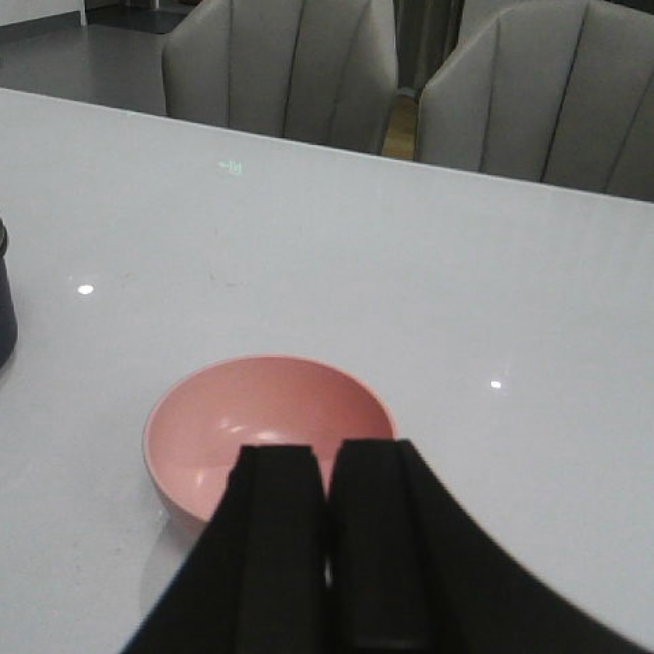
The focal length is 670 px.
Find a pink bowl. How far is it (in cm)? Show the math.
Pixel: (262, 400)
Edge pixels: (147, 460), (372, 394)
Size in the image = √((372 - 147)² + (460 - 394)²) = 234 px
Physical size ≈ 13.4 cm
Distance from the camera = focal length · physical size / size in the image = 670 · 13.4 / 234 = 38.4 cm
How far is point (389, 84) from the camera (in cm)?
120.9
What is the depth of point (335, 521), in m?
0.096
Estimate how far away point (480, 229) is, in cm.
74.1
